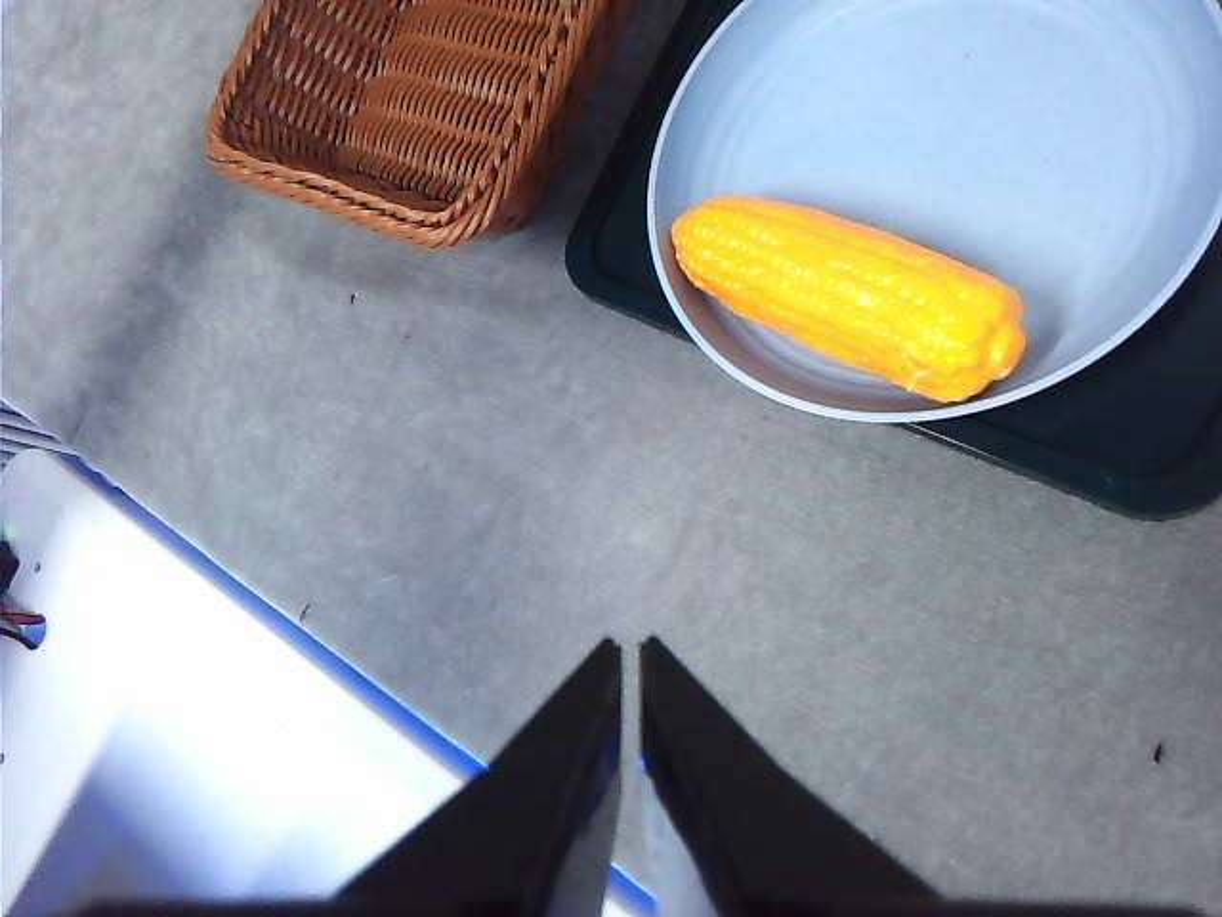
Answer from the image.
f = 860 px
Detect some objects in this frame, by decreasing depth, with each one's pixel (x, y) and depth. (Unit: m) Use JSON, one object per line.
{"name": "brown wicker basket", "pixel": [428, 123], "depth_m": 0.436}
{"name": "light blue plate", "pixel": [1070, 151], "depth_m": 0.304}
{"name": "black tray", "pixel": [1137, 432], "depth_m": 0.279}
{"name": "yellow corn cob", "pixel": [940, 327], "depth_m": 0.266}

